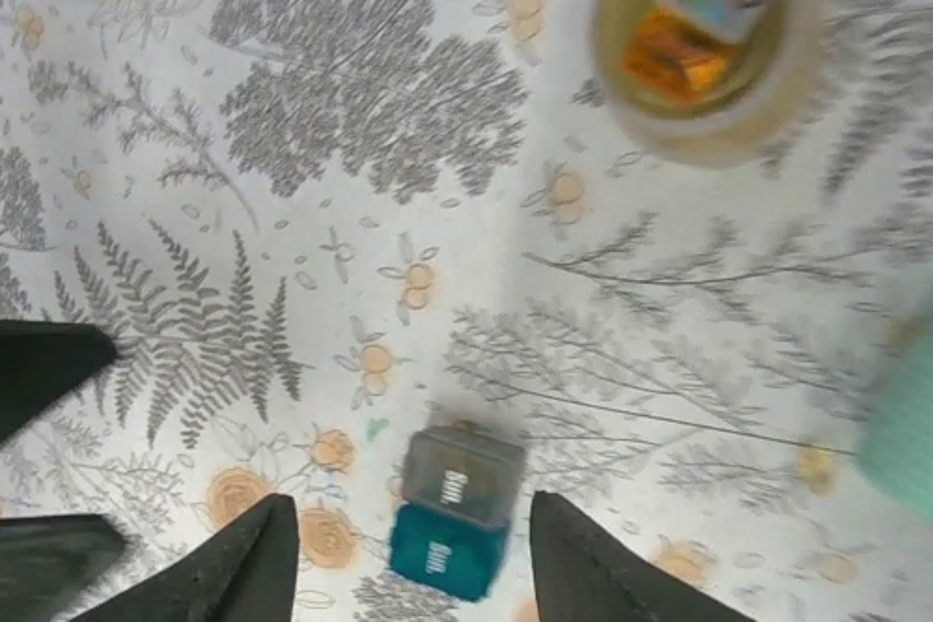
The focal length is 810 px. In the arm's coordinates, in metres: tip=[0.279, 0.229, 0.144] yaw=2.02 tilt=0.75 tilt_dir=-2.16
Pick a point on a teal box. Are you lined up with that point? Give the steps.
Teal box: at (459, 467)
Spot straight below the gripper: (595, 370)
Gap right in the image ≈ -0.040 m
Gap up in the image ≈ -0.034 m
Image right, in the arm's axes = (cos(yaw), sin(yaw)) = (cos(2.02), sin(2.02)) = (-0.434, 0.901)
Image up, in the arm's axes = (-sin(yaw), cos(yaw)) = (-0.901, -0.434)
Move = gap right · image right + gap up · image up = -0.040 · (-0.434, 0.901) + (-0.034) · (-0.901, -0.434) = (0.048, -0.021) m
Target = tip + move = (0.279, 0.229) + (0.048, -0.021) = (0.327, 0.208) m
Length of the move = √(0.048² + (-0.021)²) = 0.052 m
Lined up (within 0.02 m)? 0.052 ≥ 0.02, so no
